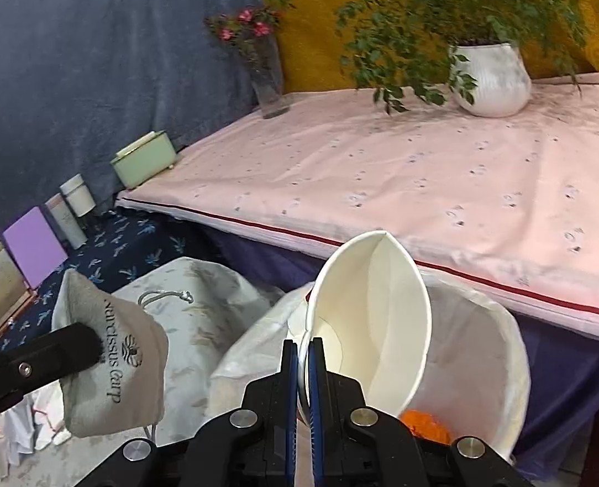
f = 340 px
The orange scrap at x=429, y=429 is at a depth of 33.7 centimeters.
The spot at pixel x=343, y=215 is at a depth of 37.6 centimeters.
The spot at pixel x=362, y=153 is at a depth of 53.9 centimeters.
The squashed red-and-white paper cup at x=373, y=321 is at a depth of 15.5 centimeters.
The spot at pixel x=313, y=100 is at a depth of 111.4 centimeters.
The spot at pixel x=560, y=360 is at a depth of 24.7 centimeters.
